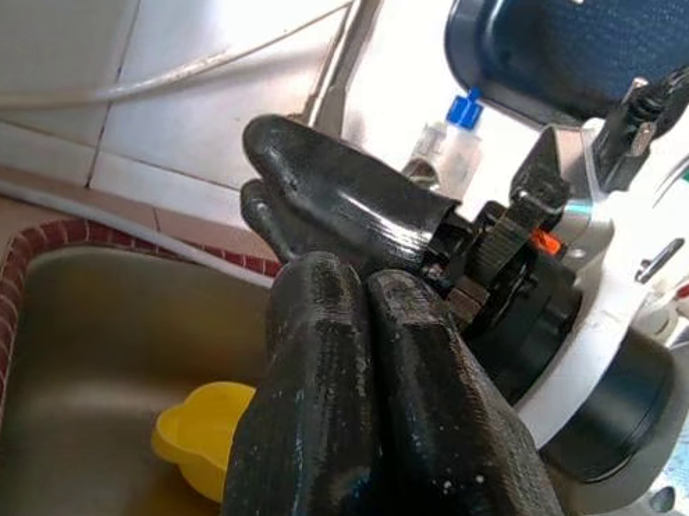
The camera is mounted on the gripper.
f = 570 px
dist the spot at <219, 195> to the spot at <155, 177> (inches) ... 2.5
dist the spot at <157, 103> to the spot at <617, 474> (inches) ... 17.6
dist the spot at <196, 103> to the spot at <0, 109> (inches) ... 6.1
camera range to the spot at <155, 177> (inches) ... 19.8
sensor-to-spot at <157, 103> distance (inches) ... 18.8
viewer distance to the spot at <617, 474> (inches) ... 5.8
